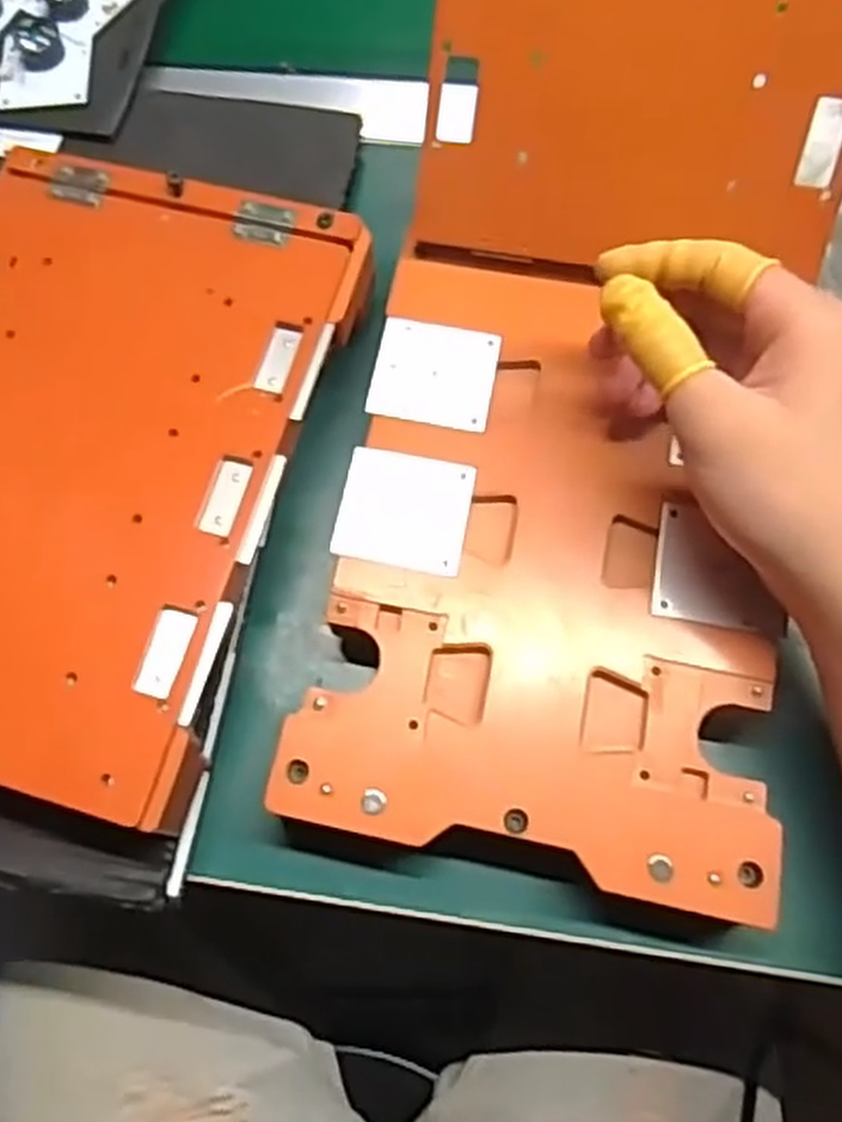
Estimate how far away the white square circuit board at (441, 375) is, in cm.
37.7
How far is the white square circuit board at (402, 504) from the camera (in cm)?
35.6
